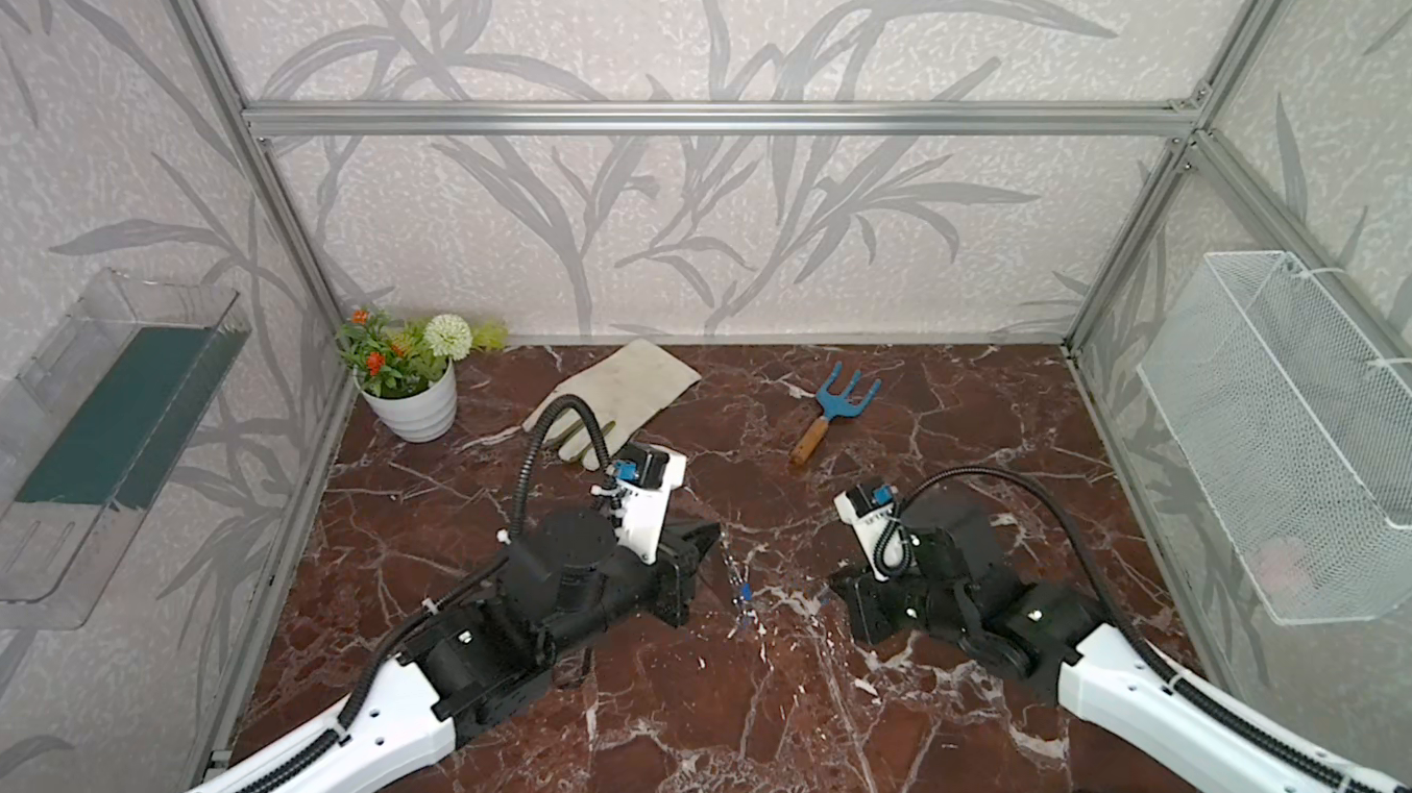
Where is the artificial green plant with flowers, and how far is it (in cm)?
(383, 365), 99.5 cm
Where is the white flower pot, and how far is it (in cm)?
(428, 414), 105.9 cm
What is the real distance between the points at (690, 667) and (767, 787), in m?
0.154
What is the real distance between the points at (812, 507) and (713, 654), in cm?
24.9
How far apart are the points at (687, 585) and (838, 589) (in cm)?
24.9
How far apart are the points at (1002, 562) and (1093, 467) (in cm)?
57.2
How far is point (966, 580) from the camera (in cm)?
61.3
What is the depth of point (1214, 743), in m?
0.475
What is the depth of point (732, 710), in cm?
87.2
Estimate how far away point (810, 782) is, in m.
0.820
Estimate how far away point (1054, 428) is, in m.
1.134
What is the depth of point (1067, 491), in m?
1.068
